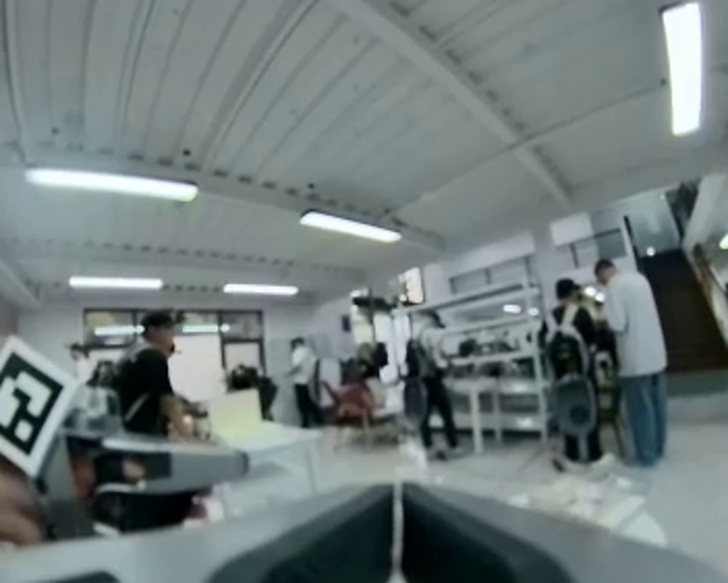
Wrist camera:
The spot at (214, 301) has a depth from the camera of 523 cm.
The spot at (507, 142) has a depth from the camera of 226 cm.
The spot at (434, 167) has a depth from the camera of 294 cm.
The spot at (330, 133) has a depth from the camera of 241 cm.
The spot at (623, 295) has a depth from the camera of 189 cm.
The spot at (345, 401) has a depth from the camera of 407 cm.
